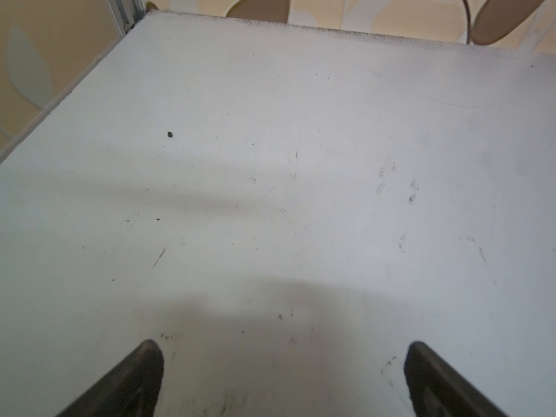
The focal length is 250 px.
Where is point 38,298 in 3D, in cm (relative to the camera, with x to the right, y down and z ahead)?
(-13.4, 4.7, 14.3)

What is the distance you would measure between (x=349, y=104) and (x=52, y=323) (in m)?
0.276

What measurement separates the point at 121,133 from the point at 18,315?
0.141m

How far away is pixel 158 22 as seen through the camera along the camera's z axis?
0.342m

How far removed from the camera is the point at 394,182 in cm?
19.8

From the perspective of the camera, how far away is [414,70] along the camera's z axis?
0.299 m

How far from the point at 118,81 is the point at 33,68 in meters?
0.110

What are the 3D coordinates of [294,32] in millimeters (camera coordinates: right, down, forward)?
(23, -225, 345)

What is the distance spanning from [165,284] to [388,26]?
1.424ft

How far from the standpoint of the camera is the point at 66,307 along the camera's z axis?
0.461 feet

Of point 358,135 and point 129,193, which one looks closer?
point 129,193

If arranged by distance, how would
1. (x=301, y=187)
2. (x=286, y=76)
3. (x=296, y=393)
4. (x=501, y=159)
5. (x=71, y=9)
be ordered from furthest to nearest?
(x=71, y=9), (x=286, y=76), (x=501, y=159), (x=301, y=187), (x=296, y=393)

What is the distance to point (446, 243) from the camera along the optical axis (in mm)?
168

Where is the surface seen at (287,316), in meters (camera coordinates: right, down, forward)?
(0.006, 0.057, 0.140)

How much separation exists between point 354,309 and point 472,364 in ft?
0.213

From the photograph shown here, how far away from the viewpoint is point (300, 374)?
125 millimetres

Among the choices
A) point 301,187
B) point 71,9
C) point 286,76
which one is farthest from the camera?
point 71,9

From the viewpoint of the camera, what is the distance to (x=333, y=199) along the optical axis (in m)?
0.187

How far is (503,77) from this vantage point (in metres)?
0.297

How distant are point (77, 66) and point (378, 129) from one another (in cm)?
38.5

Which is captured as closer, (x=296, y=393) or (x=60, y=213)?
(x=296, y=393)

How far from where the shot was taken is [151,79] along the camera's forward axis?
0.268 meters

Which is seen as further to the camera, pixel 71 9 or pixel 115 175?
pixel 71 9
